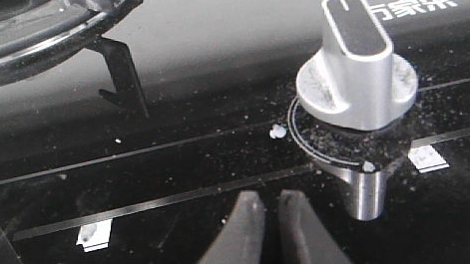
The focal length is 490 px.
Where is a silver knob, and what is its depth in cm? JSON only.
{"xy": [355, 85], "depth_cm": 16.0}
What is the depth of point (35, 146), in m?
0.200
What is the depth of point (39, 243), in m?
0.161
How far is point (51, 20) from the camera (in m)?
0.264
